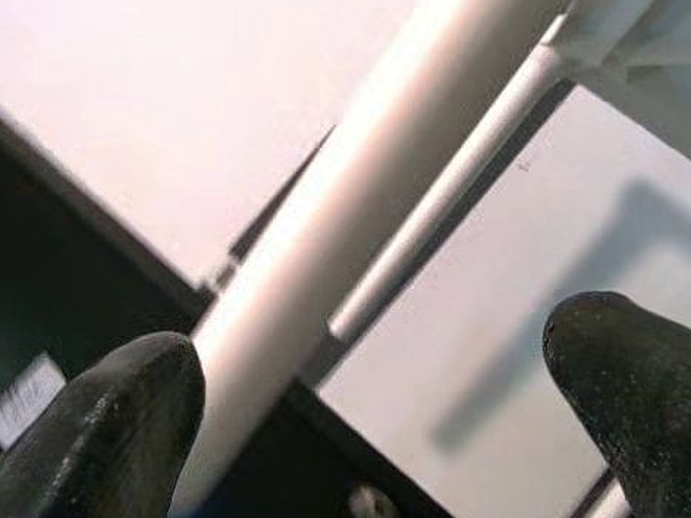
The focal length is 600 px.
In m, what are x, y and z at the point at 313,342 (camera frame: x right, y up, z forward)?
(-0.009, -0.023, 0.160)

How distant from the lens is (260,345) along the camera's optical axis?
5.98 inches

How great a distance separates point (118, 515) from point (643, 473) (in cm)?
6.8

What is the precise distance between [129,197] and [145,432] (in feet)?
2.719

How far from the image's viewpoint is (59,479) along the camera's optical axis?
0.059 m

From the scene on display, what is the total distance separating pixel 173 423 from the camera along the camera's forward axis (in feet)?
0.290

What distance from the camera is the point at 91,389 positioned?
7.1 cm

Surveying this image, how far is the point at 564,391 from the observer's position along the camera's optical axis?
0.331 feet

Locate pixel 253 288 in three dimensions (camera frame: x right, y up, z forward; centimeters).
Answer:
(-2.4, -0.8, 15.5)

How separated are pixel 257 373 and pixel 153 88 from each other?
785 millimetres

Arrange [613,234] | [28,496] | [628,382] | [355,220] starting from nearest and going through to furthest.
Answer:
1. [28,496]
2. [628,382]
3. [355,220]
4. [613,234]

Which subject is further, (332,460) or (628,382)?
(332,460)

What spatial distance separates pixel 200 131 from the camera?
83.5 centimetres

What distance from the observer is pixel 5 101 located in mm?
874

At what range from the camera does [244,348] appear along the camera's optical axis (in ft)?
0.497

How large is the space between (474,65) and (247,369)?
3.75 inches

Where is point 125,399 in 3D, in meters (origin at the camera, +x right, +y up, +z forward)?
(-0.027, -0.017, 0.072)

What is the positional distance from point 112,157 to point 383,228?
2.589 ft

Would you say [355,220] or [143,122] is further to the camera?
[143,122]

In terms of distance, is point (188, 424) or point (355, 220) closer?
point (188, 424)

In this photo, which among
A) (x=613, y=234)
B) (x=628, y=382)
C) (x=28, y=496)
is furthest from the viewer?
(x=613, y=234)

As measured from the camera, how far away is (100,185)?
852mm
